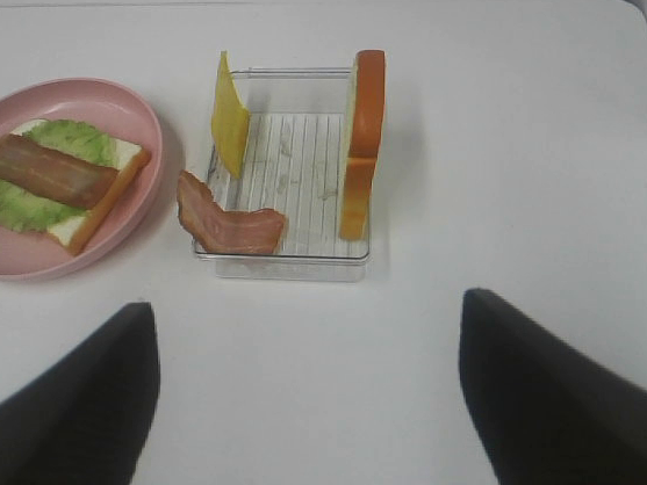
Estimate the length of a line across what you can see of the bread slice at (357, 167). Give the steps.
Real size ≈ 14.7 cm
Opposite edges: (348, 239), (373, 49)
Size in the image = sqrt((373 - 348)^2 + (239 - 49)^2) = 192 px
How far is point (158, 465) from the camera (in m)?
0.39
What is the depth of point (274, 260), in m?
0.44
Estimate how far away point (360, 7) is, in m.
0.63
